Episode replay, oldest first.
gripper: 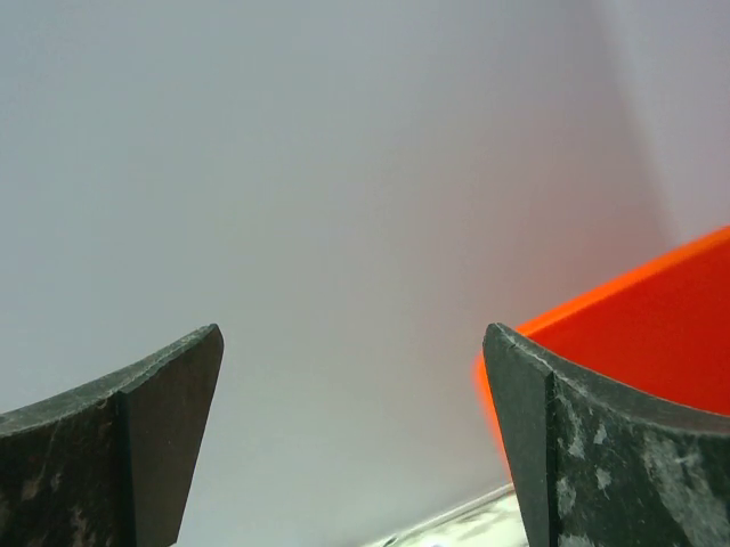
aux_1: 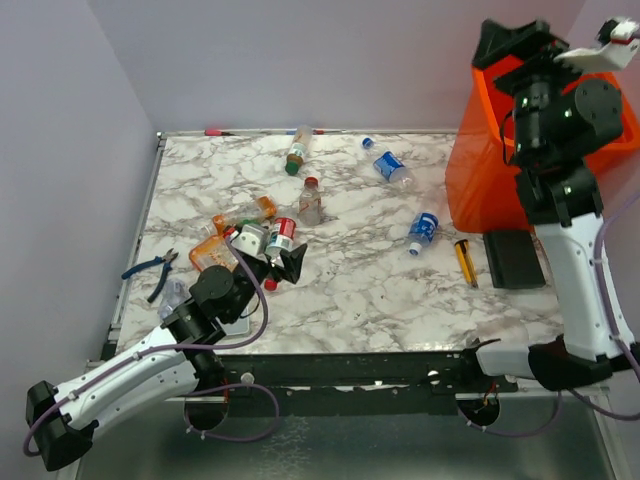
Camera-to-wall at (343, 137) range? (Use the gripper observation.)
I'd estimate 50.4 cm.
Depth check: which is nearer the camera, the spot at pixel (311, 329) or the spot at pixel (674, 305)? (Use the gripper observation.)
Pretty sure it's the spot at pixel (674, 305).
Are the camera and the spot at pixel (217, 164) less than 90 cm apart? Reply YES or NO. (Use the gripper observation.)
YES.
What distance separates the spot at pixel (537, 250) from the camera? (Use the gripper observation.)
57.2 cm.
